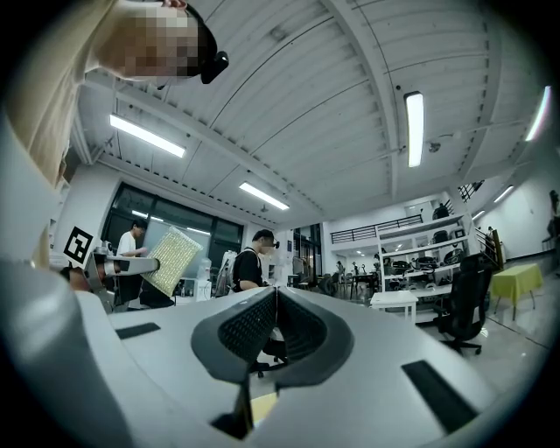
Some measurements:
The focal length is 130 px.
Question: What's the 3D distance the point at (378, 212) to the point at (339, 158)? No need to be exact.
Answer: ~576 centimeters

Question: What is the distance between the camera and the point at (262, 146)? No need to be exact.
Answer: ~192 centimeters

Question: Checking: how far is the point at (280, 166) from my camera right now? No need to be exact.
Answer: ~235 centimeters

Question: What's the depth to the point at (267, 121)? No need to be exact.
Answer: ~151 centimeters

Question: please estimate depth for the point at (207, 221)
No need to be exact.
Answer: ~393 centimeters

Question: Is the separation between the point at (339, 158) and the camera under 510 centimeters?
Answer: yes

